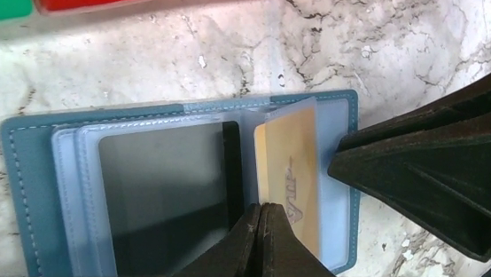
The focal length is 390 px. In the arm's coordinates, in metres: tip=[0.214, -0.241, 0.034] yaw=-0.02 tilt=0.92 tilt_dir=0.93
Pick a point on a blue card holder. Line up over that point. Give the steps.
Blue card holder: pixel (50, 141)
Spot straight below the gripper: (228, 198)
Offset right in the image ≈ -0.067 m
Offset up in the image ≈ 0.030 m
Image right, in the arm's axes = (cos(yaw), sin(yaw)) = (cos(-0.02), sin(-0.02)) = (1.000, -0.020)
Image up, in the arm's axes = (-sin(yaw), cos(yaw)) = (0.020, 1.000)
Move = offset right * image right + offset up * image up = -0.067 * (1.000, -0.020) + 0.030 * (0.020, 1.000) = (-0.066, 0.031) m
Goal = tip + move = (0.214, -0.241) + (-0.066, 0.031) = (0.148, -0.210) m
Distance to move = sqrt((-0.066)^2 + 0.031^2) = 0.073 m
Lined up before moving (within 0.02 m)? 0.073 >= 0.02, so no
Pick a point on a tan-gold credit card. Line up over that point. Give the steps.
Tan-gold credit card: pixel (284, 136)
Spot straight below the gripper: (228, 198)
Offset right in the image ≈ 0.014 m
Offset up in the image ≈ 0.027 m
Image right, in the arm's axes = (cos(yaw), sin(yaw)) = (cos(-0.02), sin(-0.02)) = (1.000, -0.020)
Image up, in the arm's axes = (-sin(yaw), cos(yaw)) = (0.020, 1.000)
Move = offset right * image right + offset up * image up = 0.014 * (1.000, -0.020) + 0.027 * (0.020, 1.000) = (0.015, 0.027) m
Goal = tip + move = (0.214, -0.241) + (0.015, 0.027) = (0.229, -0.214) m
Distance to move = sqrt(0.015^2 + 0.027^2) = 0.031 m
Lined up before moving (within 0.02 m)? 0.031 >= 0.02, so no
